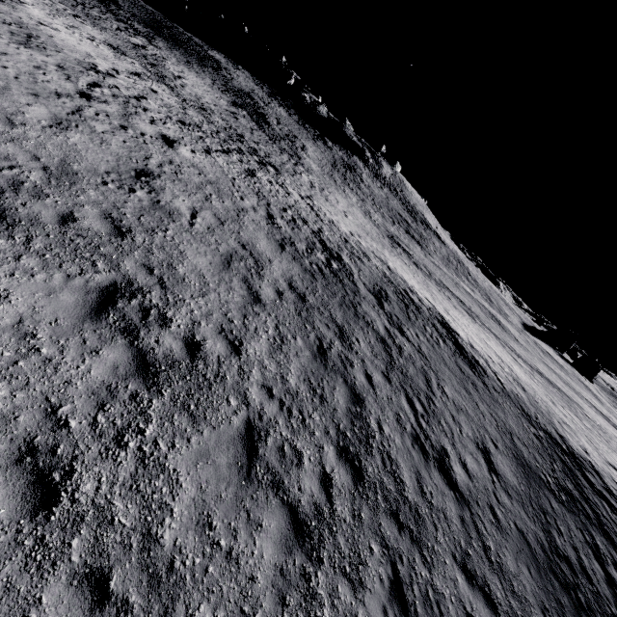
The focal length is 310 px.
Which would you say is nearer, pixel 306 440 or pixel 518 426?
pixel 306 440

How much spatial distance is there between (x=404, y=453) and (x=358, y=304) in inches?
263

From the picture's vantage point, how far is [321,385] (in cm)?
857

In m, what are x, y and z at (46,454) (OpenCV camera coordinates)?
(-3.54, 1.97, 4.17)

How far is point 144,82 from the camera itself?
20.2m

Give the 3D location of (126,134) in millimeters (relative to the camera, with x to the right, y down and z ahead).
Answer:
(-6843, -6553, 11617)

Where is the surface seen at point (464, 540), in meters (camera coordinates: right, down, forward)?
(3.94, 5.87, 7.82)

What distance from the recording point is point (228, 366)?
702 centimetres

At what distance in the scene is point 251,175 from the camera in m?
18.6

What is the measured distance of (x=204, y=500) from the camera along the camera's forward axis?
4961 mm

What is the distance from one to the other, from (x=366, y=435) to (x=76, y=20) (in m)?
33.5

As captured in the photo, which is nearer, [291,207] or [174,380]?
[174,380]

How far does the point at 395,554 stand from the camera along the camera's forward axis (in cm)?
644

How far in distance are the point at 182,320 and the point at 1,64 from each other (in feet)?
34.9

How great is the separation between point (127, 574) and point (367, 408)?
6556 mm

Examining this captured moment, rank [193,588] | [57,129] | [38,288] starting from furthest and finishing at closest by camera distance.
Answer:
[57,129], [38,288], [193,588]

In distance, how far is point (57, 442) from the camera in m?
4.32

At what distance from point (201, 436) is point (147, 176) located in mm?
8916

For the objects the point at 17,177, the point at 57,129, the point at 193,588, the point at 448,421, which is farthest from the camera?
the point at 448,421

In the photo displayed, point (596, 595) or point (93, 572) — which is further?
point (596, 595)

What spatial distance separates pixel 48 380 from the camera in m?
4.72

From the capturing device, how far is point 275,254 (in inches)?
482

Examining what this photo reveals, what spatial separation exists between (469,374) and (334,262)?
9.07m
